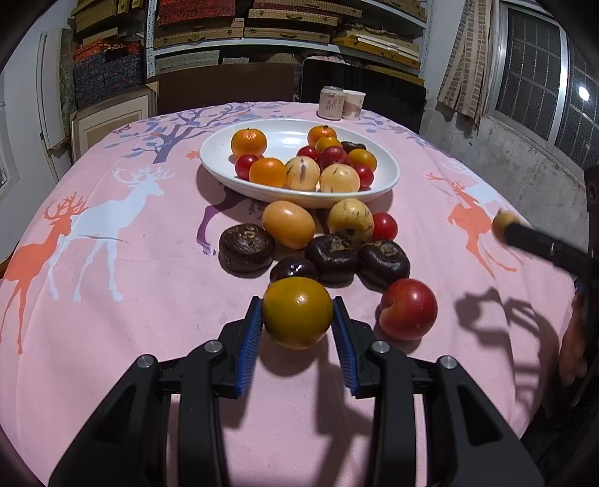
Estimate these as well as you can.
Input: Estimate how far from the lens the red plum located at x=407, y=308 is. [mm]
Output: 121 mm, roughly.
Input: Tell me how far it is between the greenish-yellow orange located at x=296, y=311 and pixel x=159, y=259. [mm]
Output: Approximately 131 mm.
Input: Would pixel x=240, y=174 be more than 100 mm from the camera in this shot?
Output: yes
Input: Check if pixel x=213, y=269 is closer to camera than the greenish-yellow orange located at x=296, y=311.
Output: no
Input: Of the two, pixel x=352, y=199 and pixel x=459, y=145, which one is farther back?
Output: That's pixel x=459, y=145.
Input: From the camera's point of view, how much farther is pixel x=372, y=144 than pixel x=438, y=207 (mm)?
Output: About 54 mm further away.
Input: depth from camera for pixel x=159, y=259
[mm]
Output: Pixel x=159, y=259 sits about 166 mm away.
